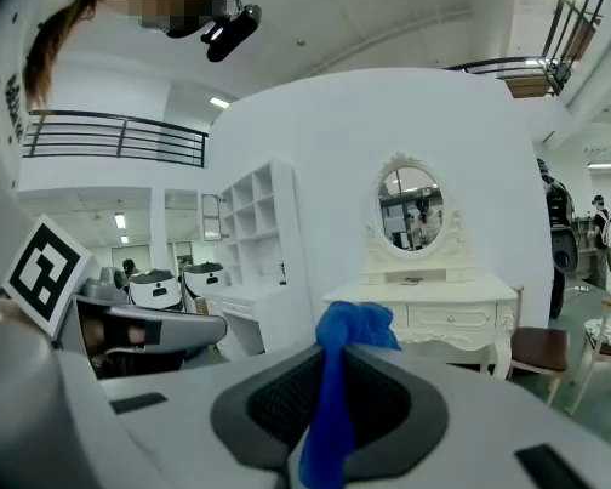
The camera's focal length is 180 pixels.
Not the pixel distance, the real one: how far is pixel (388, 97) from pixel (320, 260) (inches)? Answer: 55.3
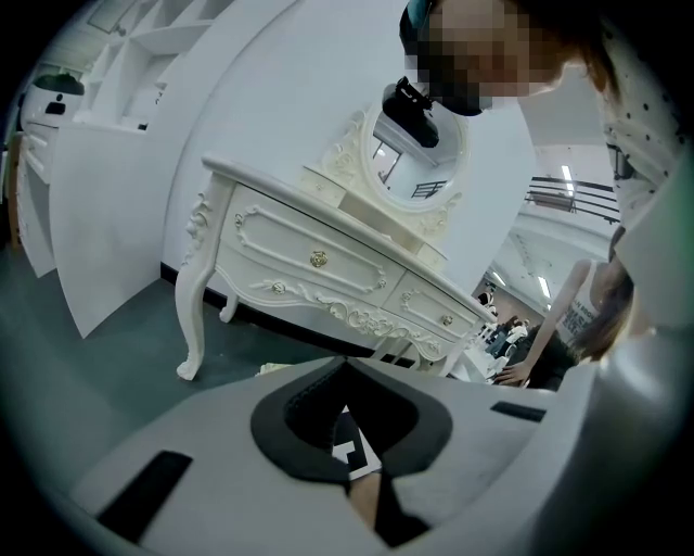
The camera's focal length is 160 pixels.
Not the pixel distance, the real one: how far is pixel (413, 295) from pixel (202, 252) (inches)? Answer: 19.8
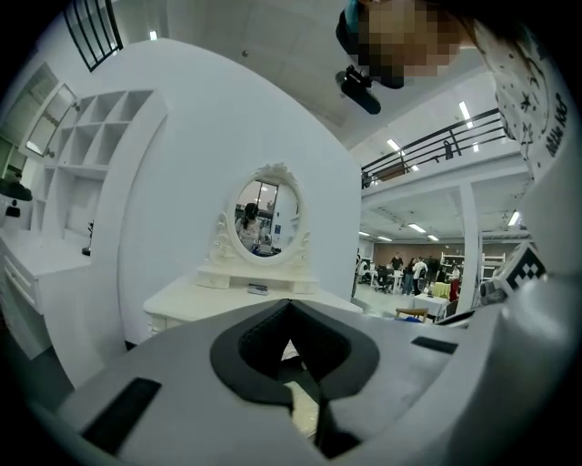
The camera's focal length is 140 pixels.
Not the pixel distance, the real one: how far is pixel (165, 221) from pixel (314, 147) (inches)? Answer: 48.9
